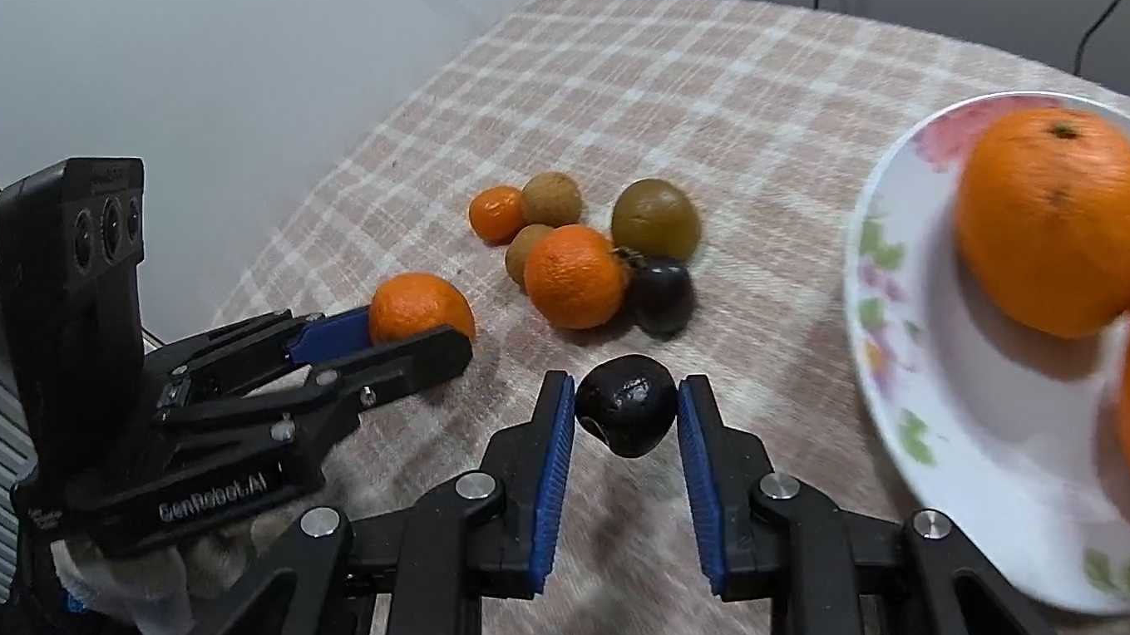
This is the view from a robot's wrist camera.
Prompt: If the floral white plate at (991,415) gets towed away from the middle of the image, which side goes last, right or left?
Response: left

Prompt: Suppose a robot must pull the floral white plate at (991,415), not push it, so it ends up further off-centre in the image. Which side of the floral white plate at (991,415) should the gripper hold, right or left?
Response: right

